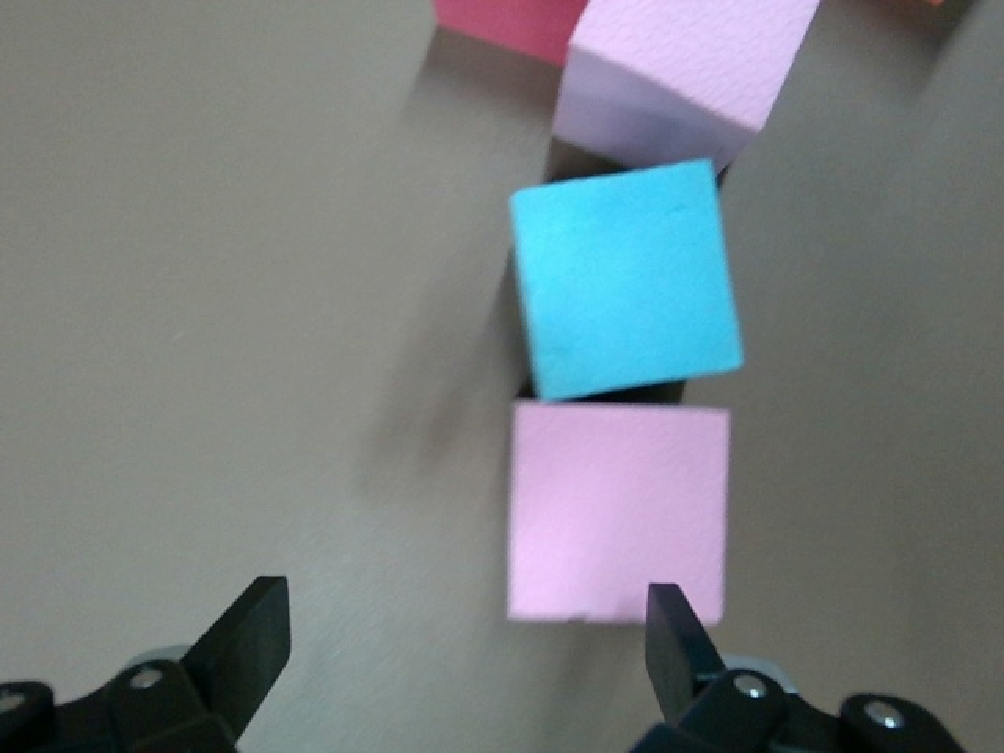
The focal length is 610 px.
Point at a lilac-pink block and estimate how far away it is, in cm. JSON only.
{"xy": [618, 490], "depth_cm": 17.0}
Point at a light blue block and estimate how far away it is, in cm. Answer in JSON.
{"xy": [622, 265], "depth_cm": 17.5}
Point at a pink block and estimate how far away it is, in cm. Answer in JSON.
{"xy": [531, 27], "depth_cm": 21.6}
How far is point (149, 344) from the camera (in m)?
0.236
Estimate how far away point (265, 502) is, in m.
0.235
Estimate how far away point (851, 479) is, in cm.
23.2
